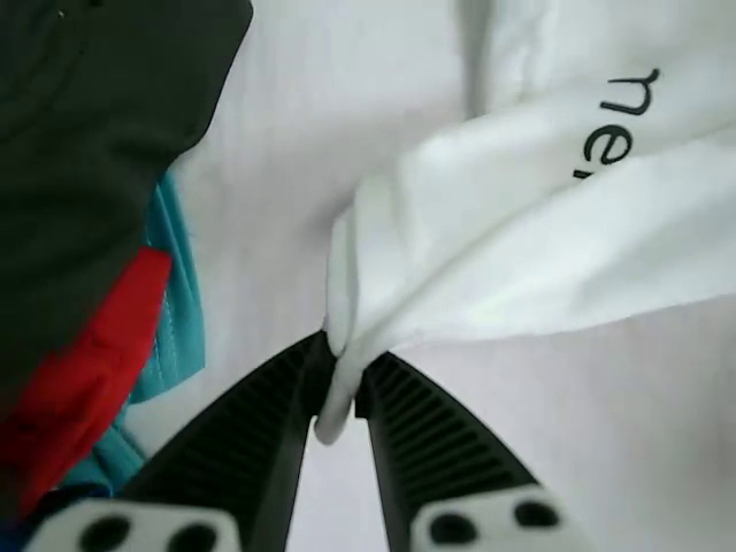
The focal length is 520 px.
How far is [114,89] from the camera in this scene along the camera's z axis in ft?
0.472

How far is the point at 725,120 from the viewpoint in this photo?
15.6cm

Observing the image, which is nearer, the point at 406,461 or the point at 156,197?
the point at 406,461

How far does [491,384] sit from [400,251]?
6.9cm

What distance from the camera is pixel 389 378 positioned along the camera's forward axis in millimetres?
116

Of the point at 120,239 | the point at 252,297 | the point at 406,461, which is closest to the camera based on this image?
the point at 406,461

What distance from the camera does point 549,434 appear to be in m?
0.187

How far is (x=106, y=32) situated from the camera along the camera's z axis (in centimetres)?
14.2

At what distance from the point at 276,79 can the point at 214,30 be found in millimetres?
24

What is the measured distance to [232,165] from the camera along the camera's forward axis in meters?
0.172

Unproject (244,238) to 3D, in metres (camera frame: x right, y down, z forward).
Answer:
(-0.042, -0.013, 0.177)

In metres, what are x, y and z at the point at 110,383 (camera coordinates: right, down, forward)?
(-0.077, 0.032, 0.156)

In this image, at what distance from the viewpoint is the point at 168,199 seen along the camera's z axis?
17.1cm

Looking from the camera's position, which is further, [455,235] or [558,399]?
[558,399]

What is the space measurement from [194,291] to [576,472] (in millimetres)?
151

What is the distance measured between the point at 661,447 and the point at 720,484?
27 mm

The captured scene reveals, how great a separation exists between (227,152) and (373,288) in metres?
0.072

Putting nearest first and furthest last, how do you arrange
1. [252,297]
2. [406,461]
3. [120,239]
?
[406,461]
[120,239]
[252,297]

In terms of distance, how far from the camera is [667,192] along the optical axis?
0.520 ft

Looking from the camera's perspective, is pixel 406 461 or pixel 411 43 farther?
pixel 411 43

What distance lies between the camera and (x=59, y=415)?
151 mm

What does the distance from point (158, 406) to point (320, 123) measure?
11.7cm

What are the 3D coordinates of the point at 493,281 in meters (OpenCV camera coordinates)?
(0.037, 0.001, 0.151)
